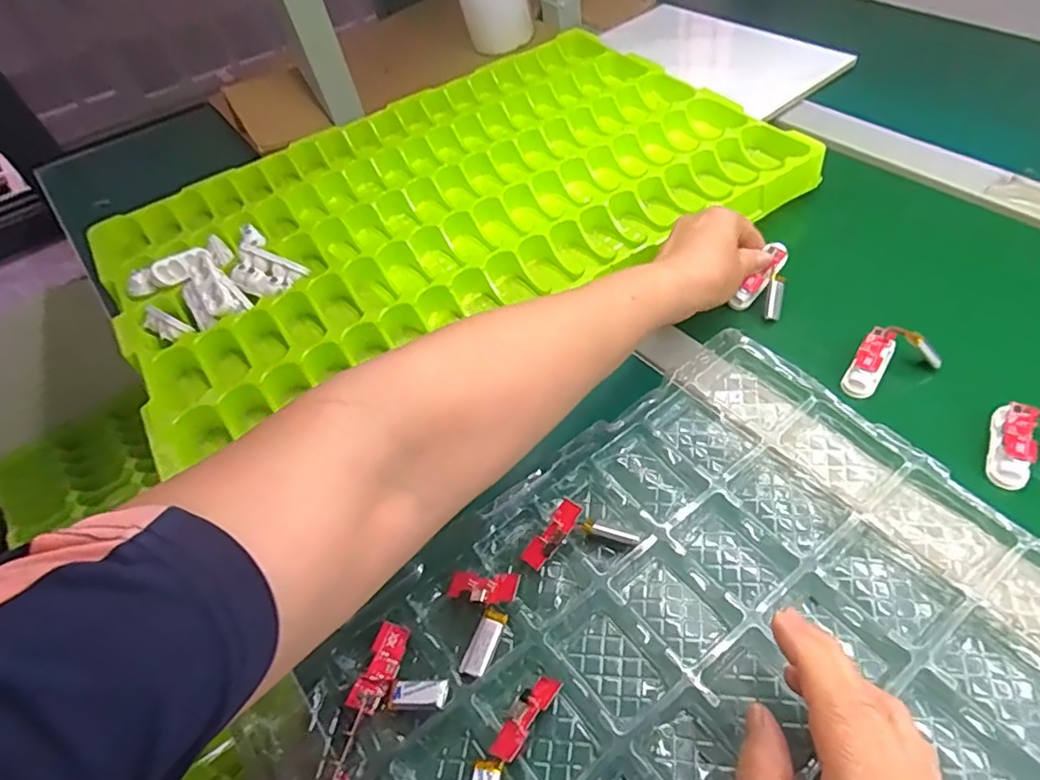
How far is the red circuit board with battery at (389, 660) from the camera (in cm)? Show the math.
Edges: (407, 628), (365, 715)
Physical size ~ 5.0 cm
Size in pixels = sqrt((407 - 365)**2 + (715 - 628)**2) = 97 px
Focal length ~ 580 px
Depth = focal length * physical size / size in pixels = 580 * 5.0 / 97 = 29.9 cm
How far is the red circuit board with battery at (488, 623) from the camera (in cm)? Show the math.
Edges: (497, 573), (462, 676)
Physical size ~ 5.9 cm
Size in pixels = sqrt((497 - 462)**2 + (676 - 573)**2) = 109 px
Depth = focal length * physical size / size in pixels = 580 * 5.9 / 109 = 31.4 cm
